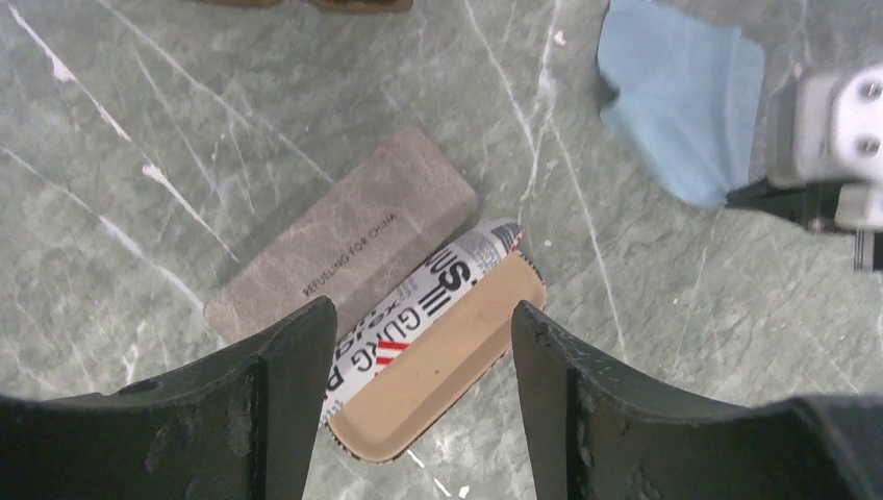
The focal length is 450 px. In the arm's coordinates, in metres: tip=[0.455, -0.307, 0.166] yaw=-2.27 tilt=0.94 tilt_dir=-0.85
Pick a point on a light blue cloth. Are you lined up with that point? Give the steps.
Light blue cloth: pixel (682, 67)
Where the gripper would land if lowered straight down: (396, 292)
Gap right in the picture ≈ 0.209 m
Gap up in the picture ≈ 0.161 m
Picture right, in the arm's axes = (cos(yaw), sin(yaw)) = (cos(-2.27), sin(-2.27)) = (-0.644, -0.765)
Picture up, in the arm's axes = (-sin(yaw), cos(yaw)) = (0.765, -0.644)
Move = gap right · picture right + gap up · picture up = 0.209 · (-0.644, -0.765) + 0.161 · (0.765, -0.644) = (-0.011, -0.264) m
Target = tip + move = (0.455, -0.307) + (-0.011, -0.264) = (0.444, -0.571) m
Distance to move = √((-0.011)² + (-0.264)²) = 0.264 m
Lined up (within 0.02 m)? 0.264 ≥ 0.02, so no
